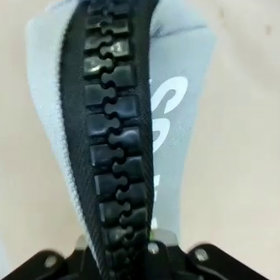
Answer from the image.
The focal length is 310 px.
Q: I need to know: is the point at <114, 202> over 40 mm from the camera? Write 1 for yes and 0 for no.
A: 1
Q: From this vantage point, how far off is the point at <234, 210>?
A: ~38.0 cm
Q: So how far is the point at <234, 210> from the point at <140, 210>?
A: ~32.7 cm
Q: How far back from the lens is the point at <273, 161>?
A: ~36.2 cm
